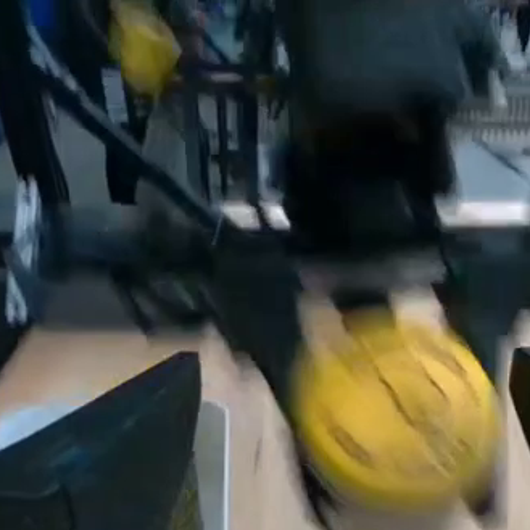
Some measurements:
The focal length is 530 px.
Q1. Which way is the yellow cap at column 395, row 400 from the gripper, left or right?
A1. right

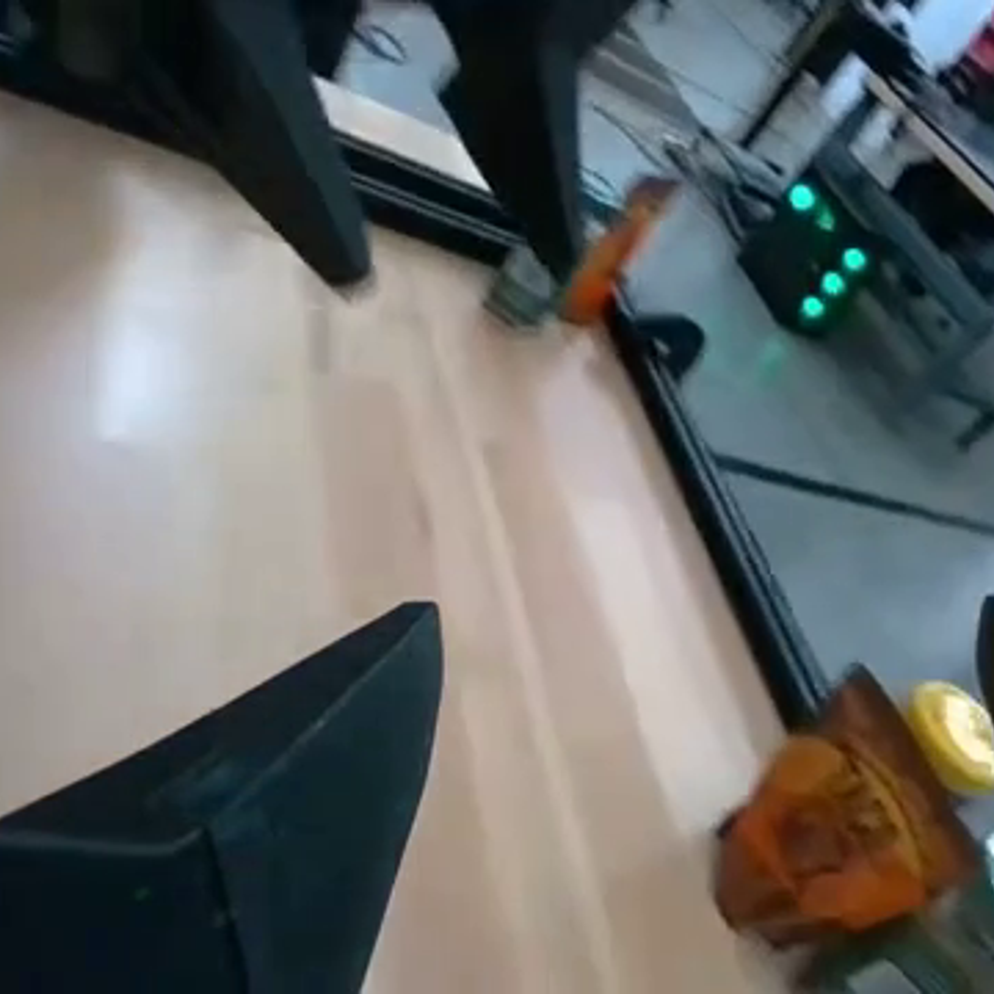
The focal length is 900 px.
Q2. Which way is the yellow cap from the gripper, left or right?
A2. right

